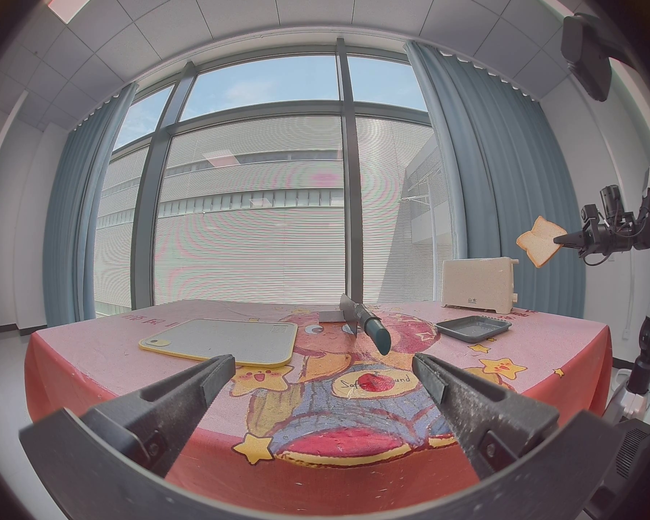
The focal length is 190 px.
Q1. Which one is farther, camera-wise: point (x=413, y=236) or point (x=378, y=423)?
A1. point (x=413, y=236)

Q2. Is the camera more than 75 cm away from point (x=308, y=291)?
A2. yep

Q3. In this picture, how far from the camera is point (x=424, y=274)? Answer in cm. A rough figure will do.
A3. 104

Q4. Is point (x=474, y=316) or point (x=332, y=233) the nearer one?
A4. point (x=474, y=316)

Q5. I'd like the distance from the camera to point (x=278, y=287). Answer in cm. A rough figure will do.
A5. 104

Q6. How distant is point (x=278, y=287) from point (x=308, y=291)? Answer in cm. A rough figure will do.
A6. 17

